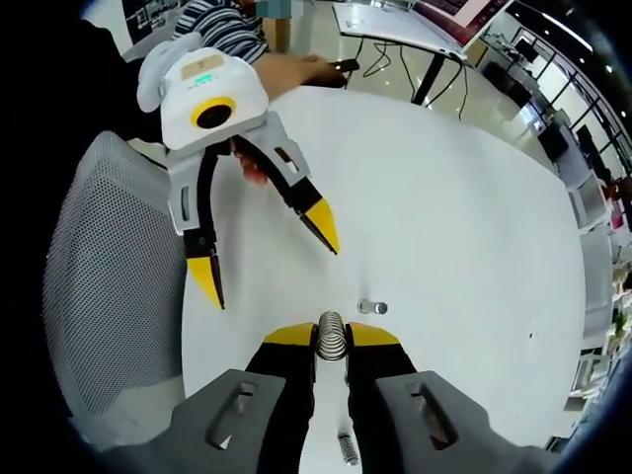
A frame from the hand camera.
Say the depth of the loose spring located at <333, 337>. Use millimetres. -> Close to 105 millimetres.
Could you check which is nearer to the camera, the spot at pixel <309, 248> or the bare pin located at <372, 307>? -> Going with the bare pin located at <372, 307>.
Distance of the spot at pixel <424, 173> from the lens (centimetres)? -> It's 29.1 centimetres away.
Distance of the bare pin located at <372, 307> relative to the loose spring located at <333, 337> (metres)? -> Approximately 0.086 metres.
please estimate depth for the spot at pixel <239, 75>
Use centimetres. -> Approximately 7.9 centimetres.
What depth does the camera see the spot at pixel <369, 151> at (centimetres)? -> I'd say 29.4 centimetres.
